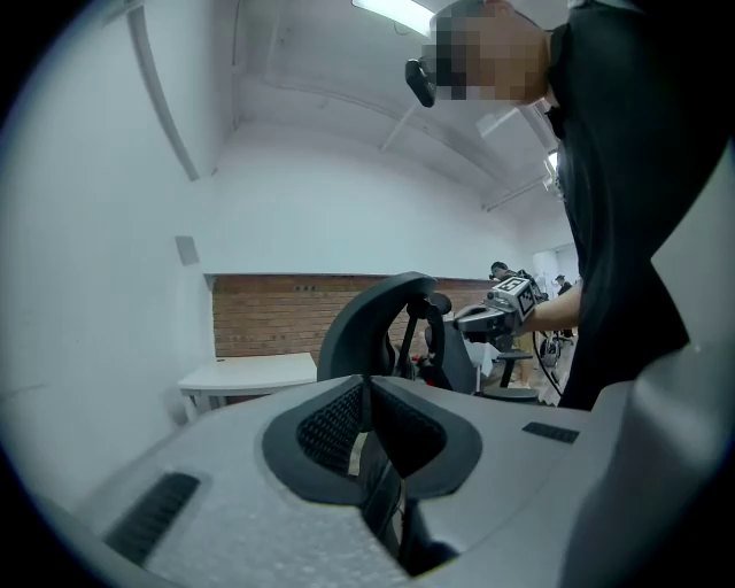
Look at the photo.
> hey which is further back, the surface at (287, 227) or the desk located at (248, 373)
Farther: the surface at (287, 227)
